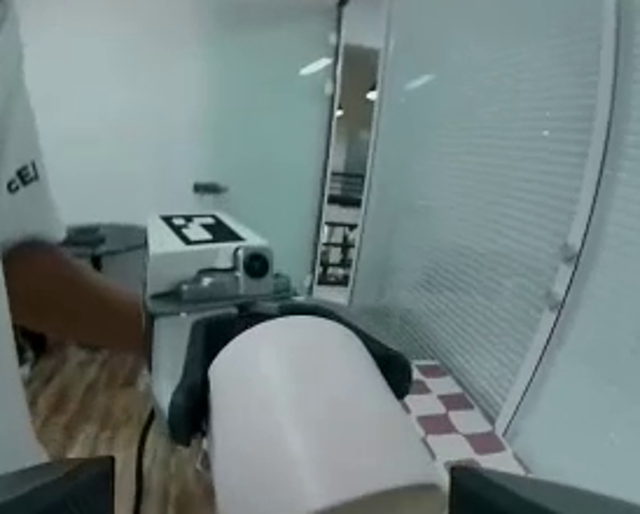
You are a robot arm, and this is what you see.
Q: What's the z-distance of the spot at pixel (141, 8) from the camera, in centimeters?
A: 215.1
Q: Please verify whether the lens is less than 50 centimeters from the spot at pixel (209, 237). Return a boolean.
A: True
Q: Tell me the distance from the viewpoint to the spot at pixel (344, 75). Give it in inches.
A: 103.9
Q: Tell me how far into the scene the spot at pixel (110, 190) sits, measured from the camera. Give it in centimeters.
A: 238.3
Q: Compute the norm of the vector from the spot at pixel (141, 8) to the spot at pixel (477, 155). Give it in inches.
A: 101.9
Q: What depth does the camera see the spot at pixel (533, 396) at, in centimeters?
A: 67.4
